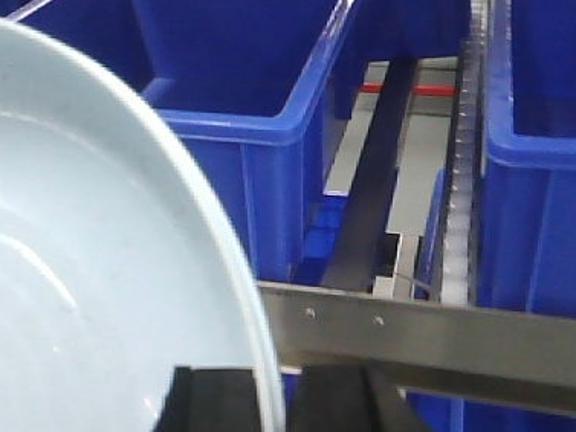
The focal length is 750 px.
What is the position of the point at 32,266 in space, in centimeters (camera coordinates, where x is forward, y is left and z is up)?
(16.9, 5.7, -1.1)

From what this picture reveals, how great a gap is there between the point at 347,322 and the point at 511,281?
13.0 cm

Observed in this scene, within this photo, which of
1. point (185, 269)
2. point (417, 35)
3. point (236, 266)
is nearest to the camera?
point (236, 266)

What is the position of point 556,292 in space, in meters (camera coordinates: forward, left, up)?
(0.580, -0.204, -0.058)

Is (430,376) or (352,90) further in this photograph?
(352,90)

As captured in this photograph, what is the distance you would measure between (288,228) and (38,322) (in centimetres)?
47.6

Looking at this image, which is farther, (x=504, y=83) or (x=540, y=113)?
(x=540, y=113)

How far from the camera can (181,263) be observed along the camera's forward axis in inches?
6.15

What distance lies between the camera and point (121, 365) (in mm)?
162

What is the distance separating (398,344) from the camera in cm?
60.1

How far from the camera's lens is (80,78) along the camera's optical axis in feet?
0.489

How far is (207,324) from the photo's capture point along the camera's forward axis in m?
0.153

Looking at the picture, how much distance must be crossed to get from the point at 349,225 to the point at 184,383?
0.627m

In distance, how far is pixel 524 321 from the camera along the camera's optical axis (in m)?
0.572

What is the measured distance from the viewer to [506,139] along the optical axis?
20.25 inches

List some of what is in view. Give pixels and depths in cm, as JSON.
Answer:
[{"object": "rail", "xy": [520, 353], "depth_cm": 58.4}]

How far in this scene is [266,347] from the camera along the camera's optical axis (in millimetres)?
115

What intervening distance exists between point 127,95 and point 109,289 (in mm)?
45
